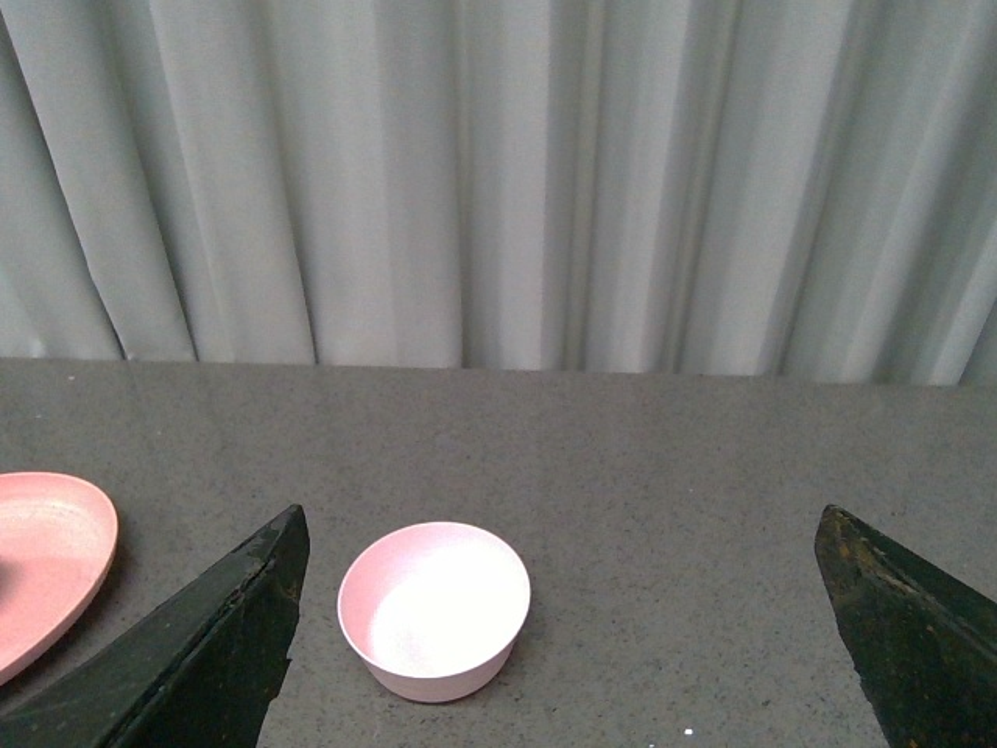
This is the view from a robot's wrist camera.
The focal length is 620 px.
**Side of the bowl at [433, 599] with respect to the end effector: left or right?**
left

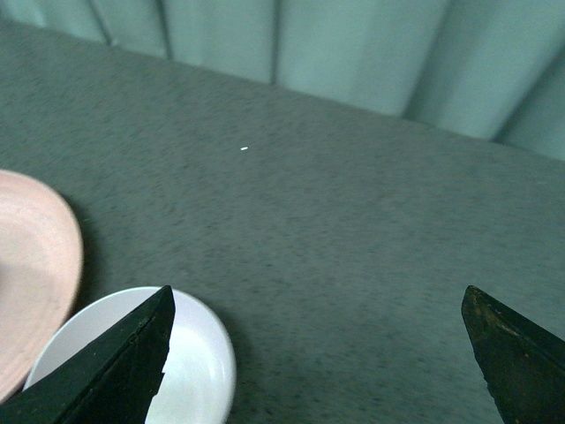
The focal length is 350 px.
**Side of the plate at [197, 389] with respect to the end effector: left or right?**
left

